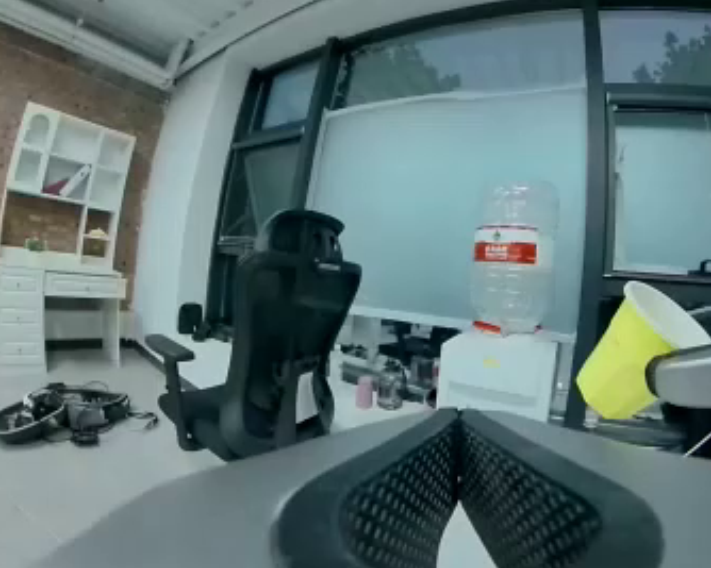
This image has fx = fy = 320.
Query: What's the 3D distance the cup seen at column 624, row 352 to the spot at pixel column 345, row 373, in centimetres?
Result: 169.6
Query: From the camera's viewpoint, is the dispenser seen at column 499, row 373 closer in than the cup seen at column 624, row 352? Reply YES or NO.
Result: NO
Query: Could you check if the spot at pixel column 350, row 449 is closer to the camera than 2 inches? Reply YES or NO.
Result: NO
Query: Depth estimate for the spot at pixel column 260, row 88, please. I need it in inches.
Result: 97.6
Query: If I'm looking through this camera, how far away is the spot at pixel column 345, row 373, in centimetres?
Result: 176.2
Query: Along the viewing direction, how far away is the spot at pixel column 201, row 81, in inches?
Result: 97.0
